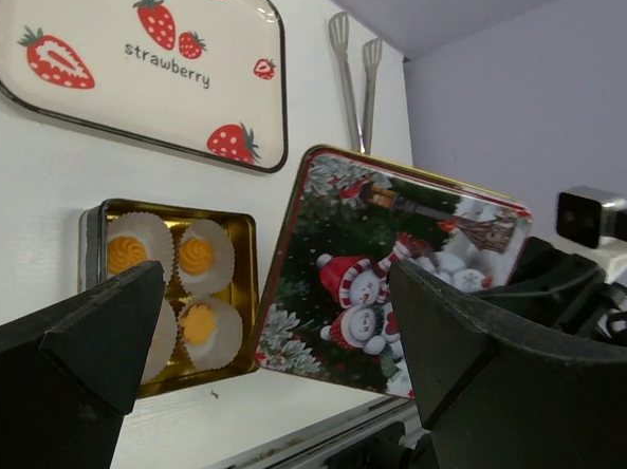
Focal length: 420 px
1. Please estimate the fingertips' distance from the white paper cup near (144, 226).
[1] 0.293 m [2] 0.629 m [3] 0.922 m [4] 0.429 m
[1]
2. how far do I still have to push forward to be even with the strawberry tray near (160, 54)
[1] 0.357 m [2] 0.670 m
[1]
3. Do we move right or left to line up with the strawberry tray near (160, 54)?
[1] right [2] left
[2]
